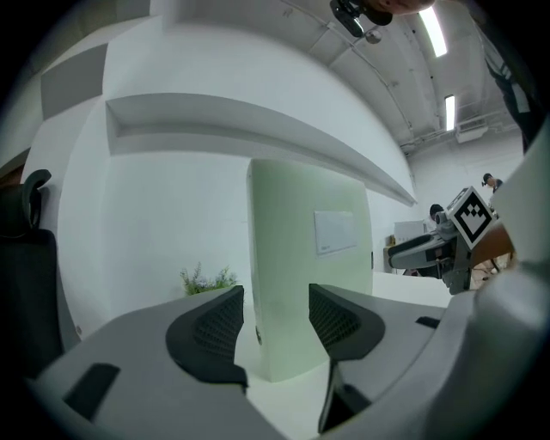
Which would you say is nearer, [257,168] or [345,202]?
[257,168]

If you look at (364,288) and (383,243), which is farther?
(383,243)

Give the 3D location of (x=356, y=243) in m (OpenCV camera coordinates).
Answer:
(0.134, 0.040, 0.194)

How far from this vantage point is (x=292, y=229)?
0.146 meters

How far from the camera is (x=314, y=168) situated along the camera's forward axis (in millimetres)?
169

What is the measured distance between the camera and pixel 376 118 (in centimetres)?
131.3

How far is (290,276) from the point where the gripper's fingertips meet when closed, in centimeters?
3.3

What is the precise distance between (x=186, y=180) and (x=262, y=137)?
0.409 meters

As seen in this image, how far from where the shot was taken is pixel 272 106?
1.404ft

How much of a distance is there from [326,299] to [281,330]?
0.331ft

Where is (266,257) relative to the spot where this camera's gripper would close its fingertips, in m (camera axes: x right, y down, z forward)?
(-0.017, -0.014, 0.023)

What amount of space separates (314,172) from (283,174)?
0.051 metres

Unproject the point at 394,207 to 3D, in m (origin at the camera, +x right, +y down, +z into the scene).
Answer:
(1.707, -0.177, 1.483)

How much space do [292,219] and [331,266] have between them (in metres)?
0.088

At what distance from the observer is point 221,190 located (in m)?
0.466

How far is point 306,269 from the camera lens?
0.148 m

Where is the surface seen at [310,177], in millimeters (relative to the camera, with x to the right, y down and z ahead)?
(47, -56, 165)

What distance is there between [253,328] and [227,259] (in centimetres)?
25.1

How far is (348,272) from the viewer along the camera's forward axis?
0.179 metres

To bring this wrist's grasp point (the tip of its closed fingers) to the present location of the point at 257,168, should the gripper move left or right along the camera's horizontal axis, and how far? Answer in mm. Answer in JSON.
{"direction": "left", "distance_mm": 28}

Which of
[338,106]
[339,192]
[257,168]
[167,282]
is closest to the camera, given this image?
[257,168]

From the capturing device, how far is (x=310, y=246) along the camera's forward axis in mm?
153

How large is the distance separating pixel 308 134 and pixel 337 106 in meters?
0.455

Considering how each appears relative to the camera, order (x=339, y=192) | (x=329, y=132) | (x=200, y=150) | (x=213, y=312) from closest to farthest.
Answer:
(x=213, y=312) → (x=339, y=192) → (x=200, y=150) → (x=329, y=132)

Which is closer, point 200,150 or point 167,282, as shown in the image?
point 167,282

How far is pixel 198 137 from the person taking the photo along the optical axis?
1.436 feet

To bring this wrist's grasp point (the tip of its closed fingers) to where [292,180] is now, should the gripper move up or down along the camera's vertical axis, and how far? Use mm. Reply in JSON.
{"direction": "up", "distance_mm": 101}
